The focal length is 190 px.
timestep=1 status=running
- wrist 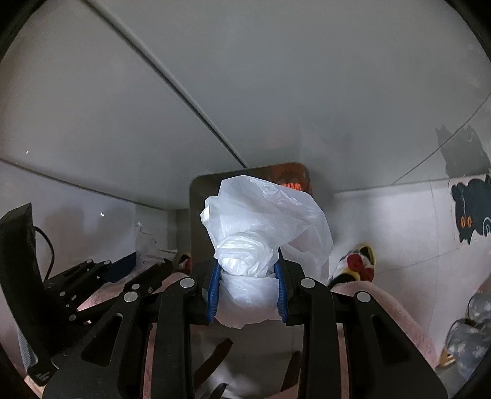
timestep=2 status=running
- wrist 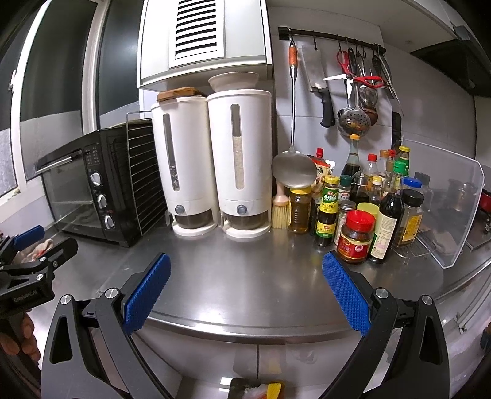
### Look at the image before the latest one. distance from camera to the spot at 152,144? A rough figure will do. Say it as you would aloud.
Twenty-one centimetres

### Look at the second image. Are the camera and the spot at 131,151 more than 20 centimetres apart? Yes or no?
Yes

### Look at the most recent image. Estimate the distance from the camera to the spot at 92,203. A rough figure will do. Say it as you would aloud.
Forty-four centimetres

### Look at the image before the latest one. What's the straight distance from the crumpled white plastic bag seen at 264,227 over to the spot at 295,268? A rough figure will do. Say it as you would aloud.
Three centimetres

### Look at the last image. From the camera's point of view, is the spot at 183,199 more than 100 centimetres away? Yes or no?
No

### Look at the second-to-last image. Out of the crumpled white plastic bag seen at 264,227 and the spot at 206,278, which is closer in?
The spot at 206,278

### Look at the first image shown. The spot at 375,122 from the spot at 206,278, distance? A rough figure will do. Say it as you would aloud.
Twenty-three centimetres

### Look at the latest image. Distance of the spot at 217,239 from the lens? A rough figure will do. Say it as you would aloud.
Fifty-three centimetres

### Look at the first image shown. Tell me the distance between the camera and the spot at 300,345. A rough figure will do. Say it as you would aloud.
Fifty centimetres

